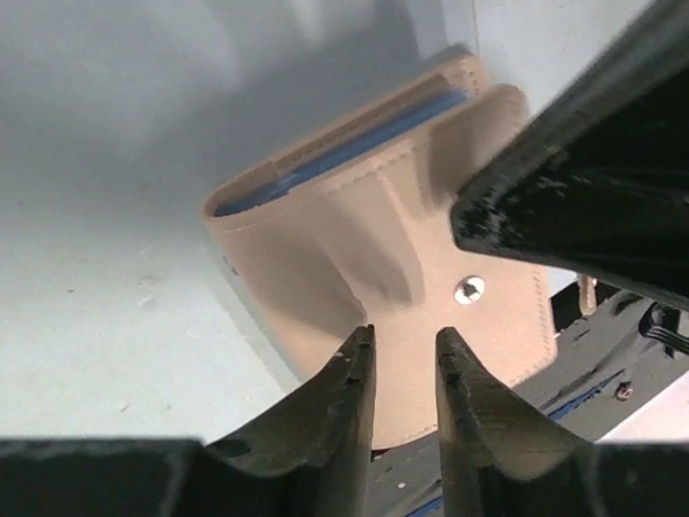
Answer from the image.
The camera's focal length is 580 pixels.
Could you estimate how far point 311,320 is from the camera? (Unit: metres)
Estimated at 0.149 m.
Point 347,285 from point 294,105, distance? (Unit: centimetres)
Roughly 4.3 cm.
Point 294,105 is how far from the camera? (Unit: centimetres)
Around 12.9 cm.
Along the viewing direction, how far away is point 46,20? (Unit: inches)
4.0 in from the camera.
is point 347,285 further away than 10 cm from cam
Yes.
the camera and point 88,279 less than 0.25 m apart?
Yes.
